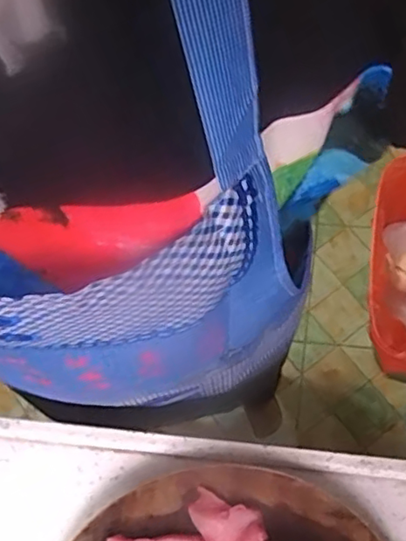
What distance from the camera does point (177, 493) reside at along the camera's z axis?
0.500 m

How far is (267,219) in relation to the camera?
0.258 meters

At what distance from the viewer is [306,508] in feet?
1.566

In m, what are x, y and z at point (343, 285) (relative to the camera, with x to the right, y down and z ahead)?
(0.331, 0.036, 1.375)

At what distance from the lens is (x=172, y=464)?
1.773ft

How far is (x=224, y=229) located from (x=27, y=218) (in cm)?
7.5

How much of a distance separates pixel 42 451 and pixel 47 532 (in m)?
0.074

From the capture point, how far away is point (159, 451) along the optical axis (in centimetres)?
54.4

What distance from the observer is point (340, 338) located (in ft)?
4.399

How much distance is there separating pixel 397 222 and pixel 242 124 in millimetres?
612

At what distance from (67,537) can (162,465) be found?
10.5 cm

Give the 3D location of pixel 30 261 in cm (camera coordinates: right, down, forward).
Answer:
(-7.0, -0.3, 26.2)

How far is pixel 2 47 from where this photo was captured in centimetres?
17.4

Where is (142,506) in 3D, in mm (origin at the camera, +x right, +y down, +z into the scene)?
(-50, 200, 500)

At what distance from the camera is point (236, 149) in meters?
0.219

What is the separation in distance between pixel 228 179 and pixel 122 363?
156mm

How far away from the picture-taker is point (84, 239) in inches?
9.70
